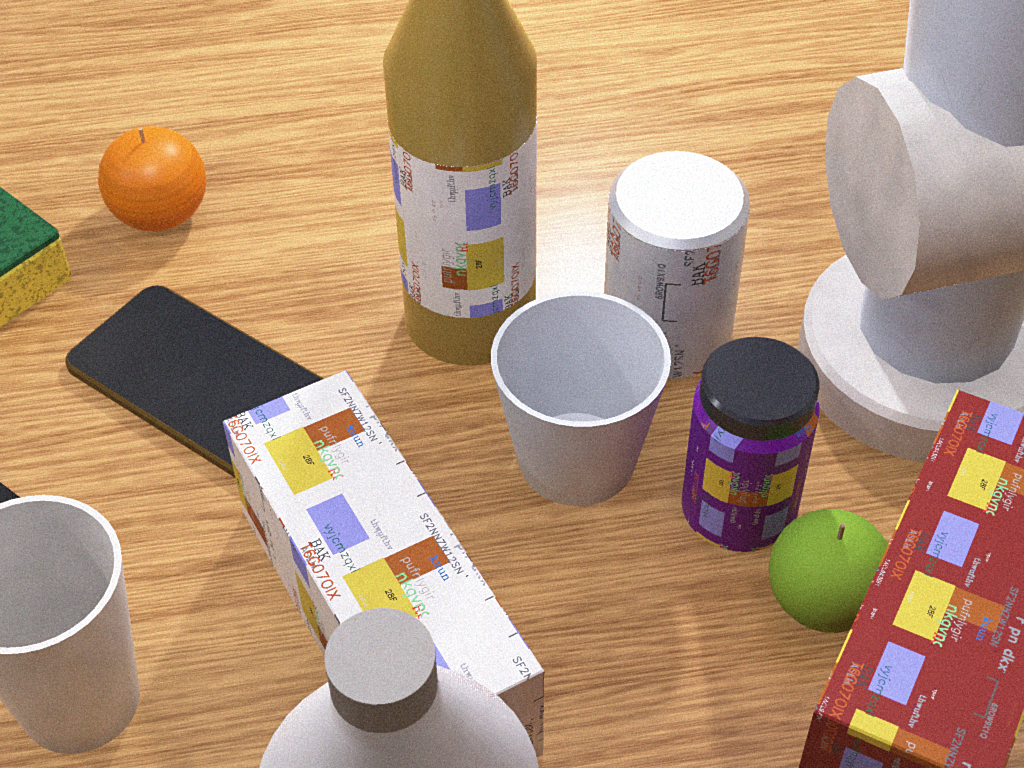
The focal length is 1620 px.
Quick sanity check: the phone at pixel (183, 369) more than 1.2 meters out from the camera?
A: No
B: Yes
A: No

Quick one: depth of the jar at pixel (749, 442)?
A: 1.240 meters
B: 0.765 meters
B: 0.765 meters

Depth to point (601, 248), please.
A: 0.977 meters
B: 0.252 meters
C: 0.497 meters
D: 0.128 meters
A: 0.977 meters

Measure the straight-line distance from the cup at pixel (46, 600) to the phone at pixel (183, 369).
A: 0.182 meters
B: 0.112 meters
A: 0.182 meters

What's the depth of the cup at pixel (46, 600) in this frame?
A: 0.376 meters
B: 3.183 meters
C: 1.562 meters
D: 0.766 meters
D: 0.766 meters

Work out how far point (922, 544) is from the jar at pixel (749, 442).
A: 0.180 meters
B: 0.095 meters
A: 0.180 meters

